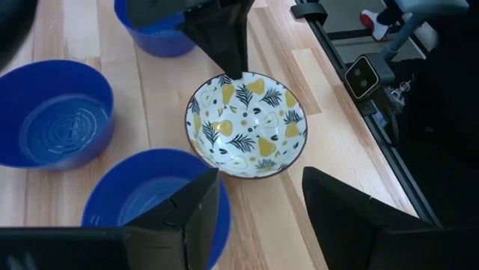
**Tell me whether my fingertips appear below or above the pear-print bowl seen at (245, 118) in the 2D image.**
below

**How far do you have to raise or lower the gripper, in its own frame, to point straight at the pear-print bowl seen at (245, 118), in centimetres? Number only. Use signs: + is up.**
-2.1

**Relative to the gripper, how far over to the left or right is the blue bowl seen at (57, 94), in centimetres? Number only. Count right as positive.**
-22.2

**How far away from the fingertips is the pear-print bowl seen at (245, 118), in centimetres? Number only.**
17.7

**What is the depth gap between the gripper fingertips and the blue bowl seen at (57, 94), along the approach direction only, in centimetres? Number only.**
17.8

